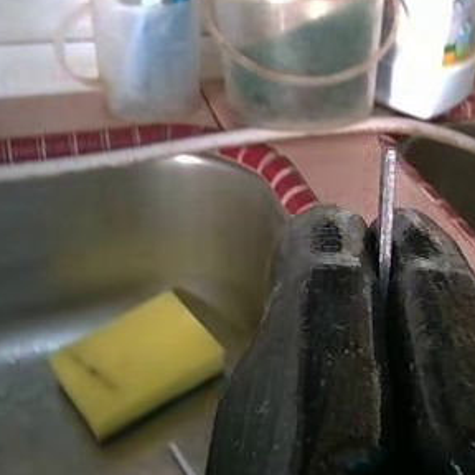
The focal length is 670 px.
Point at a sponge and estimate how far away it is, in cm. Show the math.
Pixel: (154, 353)
Endpoints: (72, 400), (201, 326)
Apparent size = √((201 − 72)² + (400 − 326)²) = 149 px
Physical size ≈ 9.1 cm
Depth = focal length × physical size / apparent size = 670 × 9.1 / 149 = 40.9 cm
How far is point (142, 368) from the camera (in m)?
0.423
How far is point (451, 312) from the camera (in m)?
0.069
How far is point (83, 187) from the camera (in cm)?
40.6
